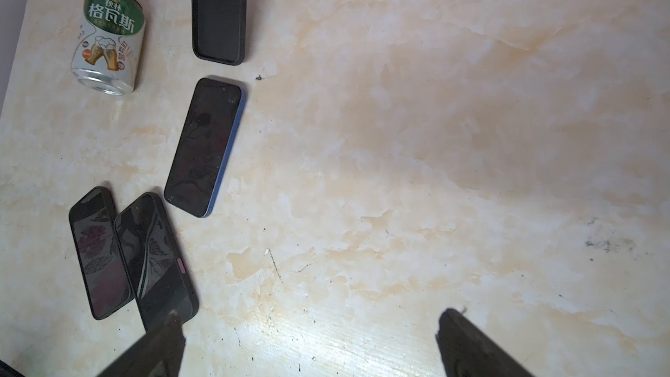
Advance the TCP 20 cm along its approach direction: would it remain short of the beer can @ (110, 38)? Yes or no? yes
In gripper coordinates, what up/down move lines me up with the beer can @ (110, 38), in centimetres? 8.2 cm up
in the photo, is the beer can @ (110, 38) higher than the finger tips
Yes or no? yes
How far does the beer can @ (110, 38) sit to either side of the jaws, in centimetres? 23.8 cm left
